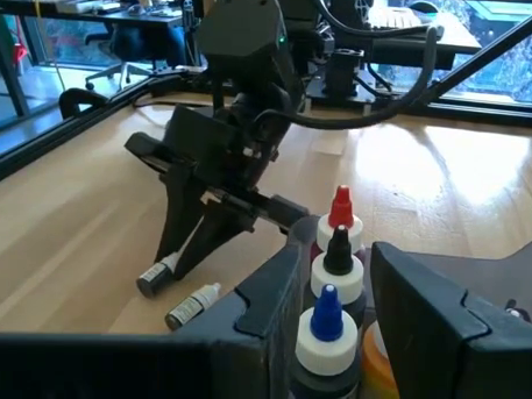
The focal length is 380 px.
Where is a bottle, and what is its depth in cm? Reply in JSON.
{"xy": [338, 270], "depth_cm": 19.3}
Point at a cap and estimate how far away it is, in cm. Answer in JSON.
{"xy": [327, 327], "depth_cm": 16.2}
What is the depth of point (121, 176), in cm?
46.8
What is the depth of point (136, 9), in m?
1.99
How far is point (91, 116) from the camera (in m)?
0.60
